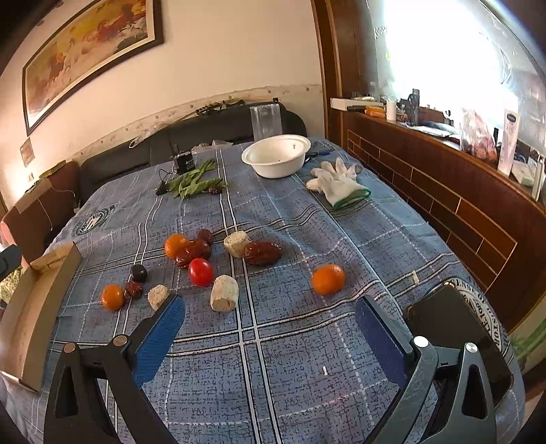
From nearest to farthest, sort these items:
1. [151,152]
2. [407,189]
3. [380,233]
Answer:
[380,233], [407,189], [151,152]

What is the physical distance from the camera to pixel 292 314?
188mm

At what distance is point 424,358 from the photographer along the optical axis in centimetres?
5.0

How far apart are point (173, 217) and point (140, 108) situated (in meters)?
1.546

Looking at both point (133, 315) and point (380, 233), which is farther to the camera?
point (380, 233)

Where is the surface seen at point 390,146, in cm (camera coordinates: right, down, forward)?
(41.8, -30.8, 59.1)

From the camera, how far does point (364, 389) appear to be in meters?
0.117

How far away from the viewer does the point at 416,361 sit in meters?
0.052

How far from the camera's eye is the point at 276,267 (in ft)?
0.778

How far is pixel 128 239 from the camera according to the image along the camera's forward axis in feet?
1.020

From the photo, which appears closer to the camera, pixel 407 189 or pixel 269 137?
pixel 269 137

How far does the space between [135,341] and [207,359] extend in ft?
0.383

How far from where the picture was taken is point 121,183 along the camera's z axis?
0.595 metres

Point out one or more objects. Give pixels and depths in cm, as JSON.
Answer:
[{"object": "dark date", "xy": [263, 253], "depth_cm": 23.5}, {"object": "blue checked tablecloth", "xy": [307, 342], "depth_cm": 16.2}, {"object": "red tomato", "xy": [200, 272], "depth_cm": 21.5}]

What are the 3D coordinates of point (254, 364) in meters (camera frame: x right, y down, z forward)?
(-0.012, 0.106, 0.150)

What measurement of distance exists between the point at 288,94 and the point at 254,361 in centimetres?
164.4

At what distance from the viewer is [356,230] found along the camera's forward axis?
271mm

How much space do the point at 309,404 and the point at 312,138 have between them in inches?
26.57
